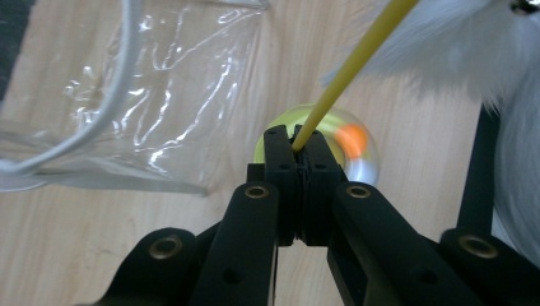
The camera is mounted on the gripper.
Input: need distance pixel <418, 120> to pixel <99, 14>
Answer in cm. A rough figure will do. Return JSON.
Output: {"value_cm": 43}
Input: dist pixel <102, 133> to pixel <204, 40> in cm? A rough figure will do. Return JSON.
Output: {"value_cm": 18}
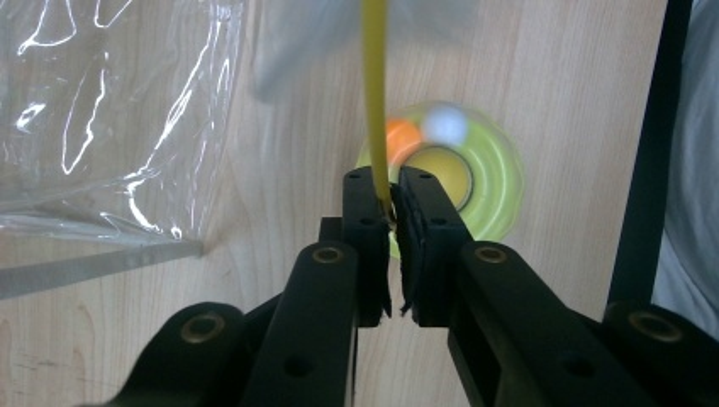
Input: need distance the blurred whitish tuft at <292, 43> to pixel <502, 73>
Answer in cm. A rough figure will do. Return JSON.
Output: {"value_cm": 14}
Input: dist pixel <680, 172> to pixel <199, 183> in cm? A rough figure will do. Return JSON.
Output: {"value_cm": 32}
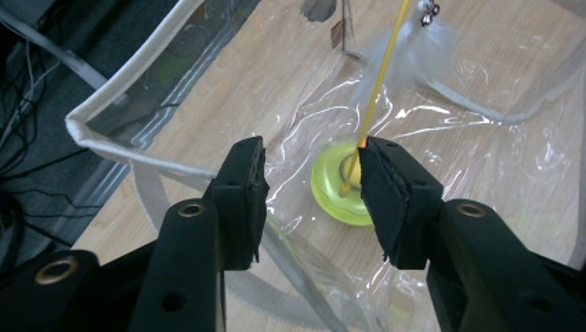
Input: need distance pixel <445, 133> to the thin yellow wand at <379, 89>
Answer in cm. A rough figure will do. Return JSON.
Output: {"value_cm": 9}
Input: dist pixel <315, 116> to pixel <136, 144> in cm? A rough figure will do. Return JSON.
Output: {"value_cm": 24}
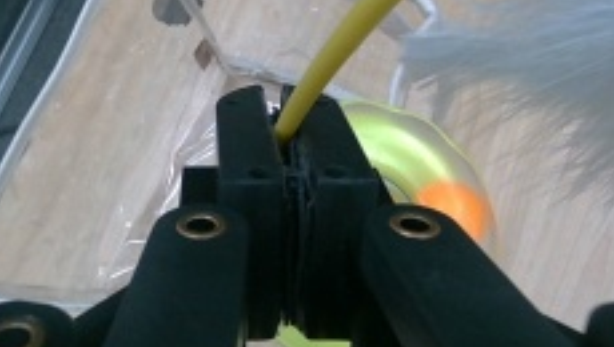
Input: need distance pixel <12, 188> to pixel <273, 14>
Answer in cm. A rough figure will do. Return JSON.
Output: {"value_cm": 29}
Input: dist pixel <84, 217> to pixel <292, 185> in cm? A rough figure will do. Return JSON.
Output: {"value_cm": 45}
